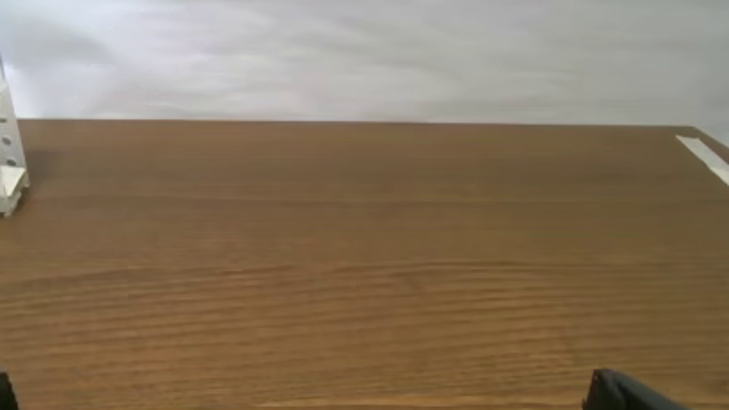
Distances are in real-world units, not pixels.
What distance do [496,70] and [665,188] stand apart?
204 mm

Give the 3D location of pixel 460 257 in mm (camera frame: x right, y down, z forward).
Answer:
(71, 40, 447)

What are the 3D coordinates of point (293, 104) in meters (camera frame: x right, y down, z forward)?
(-0.078, -0.108, 0.625)

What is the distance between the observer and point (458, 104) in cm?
66.4

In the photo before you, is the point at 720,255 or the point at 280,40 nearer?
the point at 720,255

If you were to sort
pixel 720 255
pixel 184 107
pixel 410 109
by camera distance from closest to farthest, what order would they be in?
pixel 720 255 → pixel 184 107 → pixel 410 109

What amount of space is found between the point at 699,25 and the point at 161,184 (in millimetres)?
590

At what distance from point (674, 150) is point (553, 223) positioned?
256 mm

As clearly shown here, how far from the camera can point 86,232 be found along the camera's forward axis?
0.414 meters

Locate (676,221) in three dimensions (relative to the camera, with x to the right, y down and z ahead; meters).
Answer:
(0.268, 0.015, 0.535)

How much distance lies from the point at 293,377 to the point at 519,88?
463 millimetres

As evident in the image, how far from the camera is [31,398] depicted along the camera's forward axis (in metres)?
0.283

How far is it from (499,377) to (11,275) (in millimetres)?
318

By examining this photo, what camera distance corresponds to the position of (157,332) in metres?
0.337

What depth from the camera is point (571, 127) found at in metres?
0.697

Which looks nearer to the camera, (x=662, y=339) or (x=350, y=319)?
(x=350, y=319)

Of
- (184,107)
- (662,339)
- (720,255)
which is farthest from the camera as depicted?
(184,107)

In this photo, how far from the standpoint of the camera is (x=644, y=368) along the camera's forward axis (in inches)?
14.52

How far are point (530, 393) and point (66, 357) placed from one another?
264 mm

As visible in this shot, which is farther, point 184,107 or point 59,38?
point 184,107

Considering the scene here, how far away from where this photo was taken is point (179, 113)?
1.976 feet

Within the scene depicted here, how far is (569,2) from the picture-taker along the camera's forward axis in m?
0.626

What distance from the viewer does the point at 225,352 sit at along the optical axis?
33.2 centimetres
